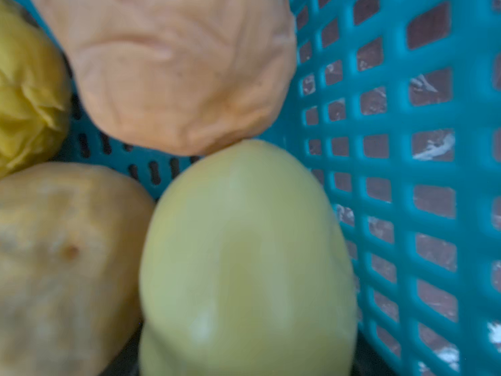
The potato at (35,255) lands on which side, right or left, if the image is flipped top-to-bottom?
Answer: left
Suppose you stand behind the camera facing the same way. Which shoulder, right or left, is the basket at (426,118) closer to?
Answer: right
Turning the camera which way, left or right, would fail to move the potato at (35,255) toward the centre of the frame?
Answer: right
